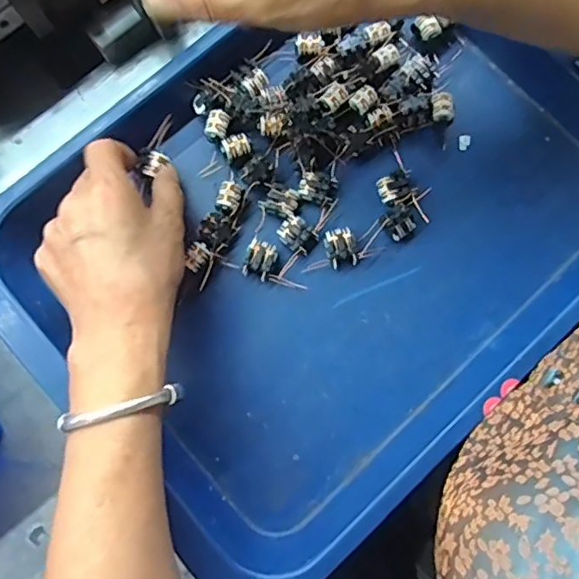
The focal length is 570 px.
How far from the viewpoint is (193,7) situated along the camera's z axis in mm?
266

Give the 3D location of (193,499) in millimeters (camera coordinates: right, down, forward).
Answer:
(-54, 118, 334)

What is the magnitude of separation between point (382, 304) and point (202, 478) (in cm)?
15.5

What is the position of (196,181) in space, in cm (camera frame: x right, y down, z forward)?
(-6.2, -7.3, 38.7)

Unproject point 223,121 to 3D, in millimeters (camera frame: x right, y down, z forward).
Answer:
(-43, -110, 372)

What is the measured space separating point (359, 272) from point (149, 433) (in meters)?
0.165

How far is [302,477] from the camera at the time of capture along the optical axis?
0.359 m

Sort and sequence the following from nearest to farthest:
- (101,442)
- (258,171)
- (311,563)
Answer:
(101,442), (311,563), (258,171)

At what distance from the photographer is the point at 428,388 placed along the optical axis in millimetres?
362

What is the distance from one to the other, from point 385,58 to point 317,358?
205 mm

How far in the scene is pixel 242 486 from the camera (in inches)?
14.18

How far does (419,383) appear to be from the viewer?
0.363 metres

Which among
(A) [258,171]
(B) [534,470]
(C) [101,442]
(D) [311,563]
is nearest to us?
(B) [534,470]

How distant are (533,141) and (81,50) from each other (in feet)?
1.043

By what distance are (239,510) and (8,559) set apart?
0.516 feet

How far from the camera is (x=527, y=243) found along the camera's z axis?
0.379 meters

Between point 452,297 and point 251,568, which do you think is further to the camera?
point 452,297

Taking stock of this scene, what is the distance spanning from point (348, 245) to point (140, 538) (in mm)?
199

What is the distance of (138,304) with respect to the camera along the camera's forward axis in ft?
0.973

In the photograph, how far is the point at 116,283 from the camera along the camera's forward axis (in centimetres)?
29.6

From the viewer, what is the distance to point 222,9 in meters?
0.263

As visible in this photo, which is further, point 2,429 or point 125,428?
point 2,429

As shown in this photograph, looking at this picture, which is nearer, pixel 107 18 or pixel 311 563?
pixel 311 563
